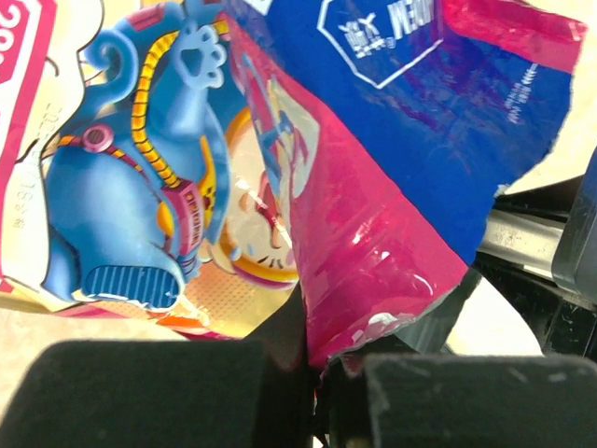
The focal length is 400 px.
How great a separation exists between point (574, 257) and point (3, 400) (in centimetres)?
43.6

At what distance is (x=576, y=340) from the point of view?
0.441ft

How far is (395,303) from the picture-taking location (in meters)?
0.07

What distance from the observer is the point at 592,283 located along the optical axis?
0.09 metres

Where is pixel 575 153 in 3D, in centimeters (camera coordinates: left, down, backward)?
(-24.2, -6.2, -33.6)

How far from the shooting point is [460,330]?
359 millimetres

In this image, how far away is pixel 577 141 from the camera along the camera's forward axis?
0.33 m

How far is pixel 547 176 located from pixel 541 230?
0.636 feet

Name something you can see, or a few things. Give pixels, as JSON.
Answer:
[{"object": "glossy pink-and-blue cartoon-printed bag", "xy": [201, 188]}]

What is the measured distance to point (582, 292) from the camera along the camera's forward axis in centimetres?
9.4

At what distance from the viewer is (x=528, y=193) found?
19.4cm

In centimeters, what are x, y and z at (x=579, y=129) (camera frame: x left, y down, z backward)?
(-24.5, -8.2, -33.3)

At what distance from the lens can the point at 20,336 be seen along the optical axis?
1.141 ft
